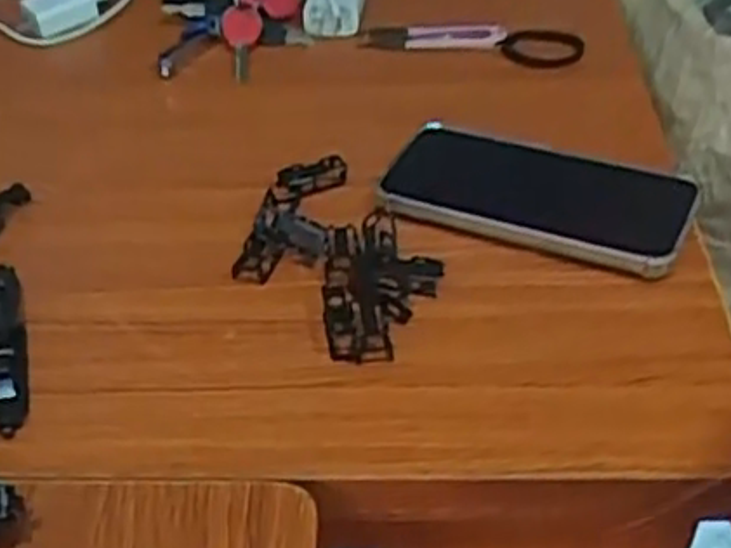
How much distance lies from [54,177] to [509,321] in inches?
11.67

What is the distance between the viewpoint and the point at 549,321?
0.519 metres

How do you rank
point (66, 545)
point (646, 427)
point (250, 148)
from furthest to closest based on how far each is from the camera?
point (250, 148), point (646, 427), point (66, 545)

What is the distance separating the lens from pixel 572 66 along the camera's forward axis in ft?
2.321

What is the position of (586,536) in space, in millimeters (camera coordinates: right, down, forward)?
(105, 126, 488)

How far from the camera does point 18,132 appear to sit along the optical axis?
654mm

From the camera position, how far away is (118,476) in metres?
0.448

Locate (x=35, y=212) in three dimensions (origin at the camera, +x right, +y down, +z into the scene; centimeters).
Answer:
(-19.6, -3.7, 59.7)

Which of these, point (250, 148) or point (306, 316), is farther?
point (250, 148)

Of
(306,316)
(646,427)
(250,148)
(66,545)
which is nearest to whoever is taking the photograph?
(66,545)

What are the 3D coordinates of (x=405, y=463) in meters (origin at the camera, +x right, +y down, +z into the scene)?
(0.017, 0.085, 0.452)

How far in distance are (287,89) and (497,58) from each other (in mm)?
144

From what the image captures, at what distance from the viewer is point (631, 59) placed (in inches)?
28.05

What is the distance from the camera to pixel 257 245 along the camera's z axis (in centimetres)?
54.9

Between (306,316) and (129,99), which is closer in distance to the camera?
(306,316)

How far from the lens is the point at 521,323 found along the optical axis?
1.704ft

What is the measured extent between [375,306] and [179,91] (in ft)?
0.863

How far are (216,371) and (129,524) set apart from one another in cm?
9.7

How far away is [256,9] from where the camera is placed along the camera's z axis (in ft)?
2.452

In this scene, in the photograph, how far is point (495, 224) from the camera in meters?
0.563

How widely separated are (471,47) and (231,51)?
16.6 cm

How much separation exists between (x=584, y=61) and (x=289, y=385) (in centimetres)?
34.6

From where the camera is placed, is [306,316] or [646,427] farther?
[306,316]
